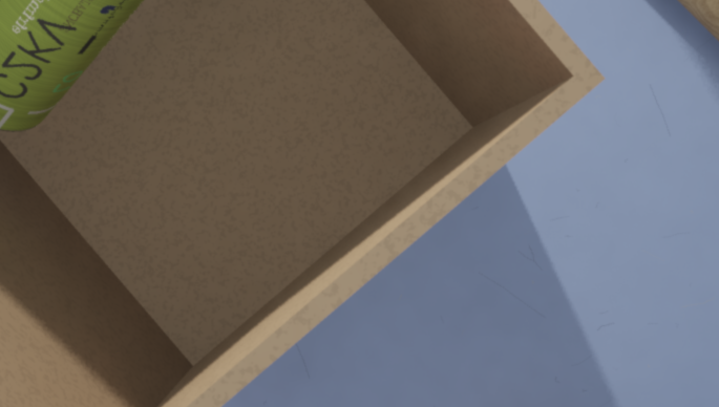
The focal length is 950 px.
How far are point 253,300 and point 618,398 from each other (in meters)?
0.194

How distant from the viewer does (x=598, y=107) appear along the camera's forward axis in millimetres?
490

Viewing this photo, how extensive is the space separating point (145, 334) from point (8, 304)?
12.2cm

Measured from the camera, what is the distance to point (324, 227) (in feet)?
1.595

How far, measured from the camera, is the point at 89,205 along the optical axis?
48.5cm

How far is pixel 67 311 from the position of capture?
38.6 cm

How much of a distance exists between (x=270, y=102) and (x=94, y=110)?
0.089 meters

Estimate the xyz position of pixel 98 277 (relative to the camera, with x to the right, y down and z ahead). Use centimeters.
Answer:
(-12.5, 3.5, 45.6)

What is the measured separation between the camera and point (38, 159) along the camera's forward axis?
1.588ft

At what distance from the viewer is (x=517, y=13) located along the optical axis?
27.1cm

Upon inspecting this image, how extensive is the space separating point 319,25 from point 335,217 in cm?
9.8

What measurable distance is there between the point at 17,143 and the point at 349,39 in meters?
0.177

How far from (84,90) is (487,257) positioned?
223 millimetres

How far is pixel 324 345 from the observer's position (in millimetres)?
490

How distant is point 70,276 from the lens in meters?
0.421

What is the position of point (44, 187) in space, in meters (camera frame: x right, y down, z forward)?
(-0.160, -0.008, 0.484)

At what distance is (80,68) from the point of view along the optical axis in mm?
385

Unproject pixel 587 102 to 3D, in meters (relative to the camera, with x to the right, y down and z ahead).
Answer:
(0.117, -0.052, 0.490)
